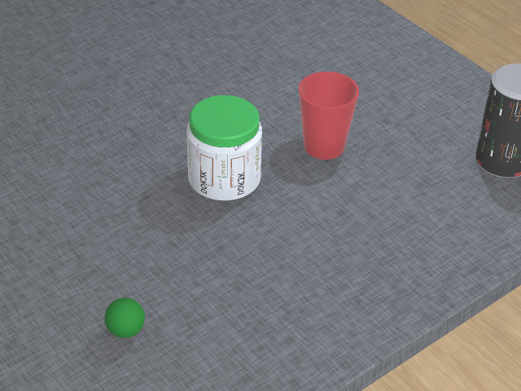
How far into the scene is the jar at (224,147), counting from the camera? Tell me briefly.
Answer: The jar at (224,147) is at a depth of 1178 millimetres.
I'm trying to tell which is farther from the camera, the cup at (326,121) or the ball at (124,318). Use a full sentence.
Answer: Comparing the ball at (124,318) and the cup at (326,121), the more distant object is the cup.
If I drew a straight line from the spot at pixel (407,331) to the ball at (124,318), how long would it be? Use a full sentence.
Answer: The Euclidean distance from the spot at pixel (407,331) to the ball at (124,318) measures 283 millimetres.
Distance of the spot at pixel (407,331) from the lens? Use a full sentence.
Answer: The camera's distance to the spot at pixel (407,331) comes out to 1098 millimetres.
Compared with the spot at pixel (340,33), is the spot at pixel (239,118) closer to the camera? (yes/no)
Answer: Yes.
I'd like to know the distance between the cup at (326,121) and the spot at pixel (340,33). Use a full sentence.
Answer: The cup at (326,121) and the spot at pixel (340,33) sit about 278 millimetres from each other.
